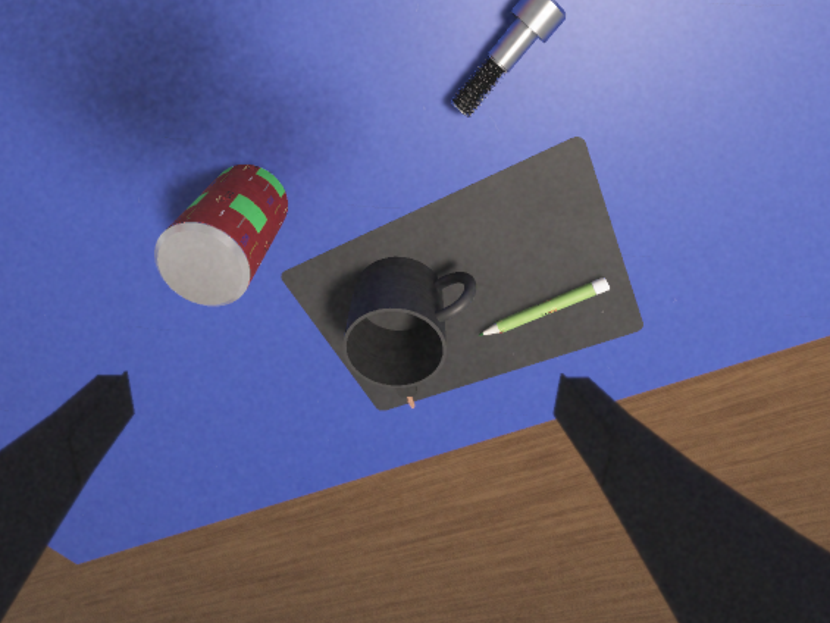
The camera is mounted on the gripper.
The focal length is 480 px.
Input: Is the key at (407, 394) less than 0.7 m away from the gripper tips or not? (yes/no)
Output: yes
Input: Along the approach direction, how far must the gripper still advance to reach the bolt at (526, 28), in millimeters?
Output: 257 mm
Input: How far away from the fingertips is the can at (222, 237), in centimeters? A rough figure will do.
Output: 23 cm
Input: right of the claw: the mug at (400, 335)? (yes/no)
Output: yes
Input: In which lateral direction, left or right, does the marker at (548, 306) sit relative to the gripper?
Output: right
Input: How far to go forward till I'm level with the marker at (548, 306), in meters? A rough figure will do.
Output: 0.31 m
